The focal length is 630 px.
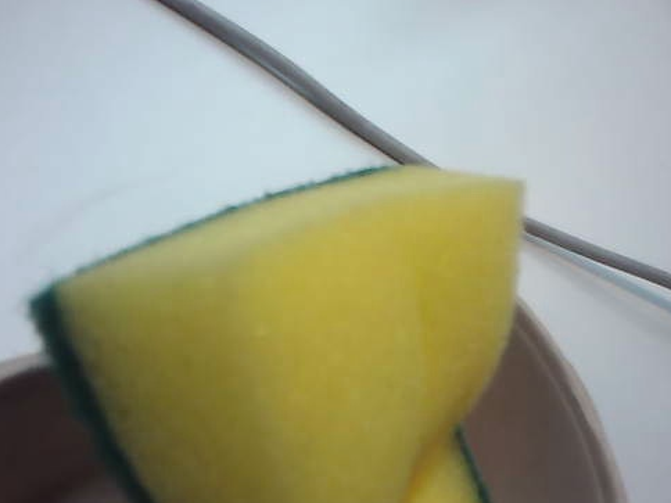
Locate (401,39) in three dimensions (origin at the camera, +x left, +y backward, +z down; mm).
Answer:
(-33, -316, -107)

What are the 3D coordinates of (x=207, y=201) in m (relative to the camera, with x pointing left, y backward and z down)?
(0.046, -0.231, -0.018)

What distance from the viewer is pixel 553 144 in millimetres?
329

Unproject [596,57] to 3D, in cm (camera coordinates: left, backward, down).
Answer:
(-16.5, -38.7, -12.3)

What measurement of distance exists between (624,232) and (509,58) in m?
0.115

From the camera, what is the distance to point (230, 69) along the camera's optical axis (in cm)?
26.3

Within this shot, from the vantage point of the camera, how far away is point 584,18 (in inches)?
15.82

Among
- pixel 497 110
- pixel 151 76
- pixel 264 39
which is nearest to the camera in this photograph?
pixel 151 76

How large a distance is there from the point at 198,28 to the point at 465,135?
130 millimetres

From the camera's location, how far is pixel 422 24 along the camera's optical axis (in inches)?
12.93

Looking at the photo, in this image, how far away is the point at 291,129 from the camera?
0.857ft

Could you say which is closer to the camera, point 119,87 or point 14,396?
point 14,396

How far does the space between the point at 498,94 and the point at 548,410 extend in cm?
18.7

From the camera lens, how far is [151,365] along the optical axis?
0.076 m

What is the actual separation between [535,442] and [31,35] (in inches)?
8.86

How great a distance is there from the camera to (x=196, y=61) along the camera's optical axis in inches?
10.13

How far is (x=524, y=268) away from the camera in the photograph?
27.9 centimetres

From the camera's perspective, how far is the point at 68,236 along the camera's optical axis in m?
0.206

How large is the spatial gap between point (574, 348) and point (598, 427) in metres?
0.078

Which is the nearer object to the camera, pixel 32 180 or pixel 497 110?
pixel 32 180

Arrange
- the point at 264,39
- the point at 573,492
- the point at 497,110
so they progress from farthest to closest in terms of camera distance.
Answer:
the point at 497,110 > the point at 264,39 > the point at 573,492

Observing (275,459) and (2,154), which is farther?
(2,154)

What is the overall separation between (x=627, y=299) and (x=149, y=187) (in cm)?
22.3
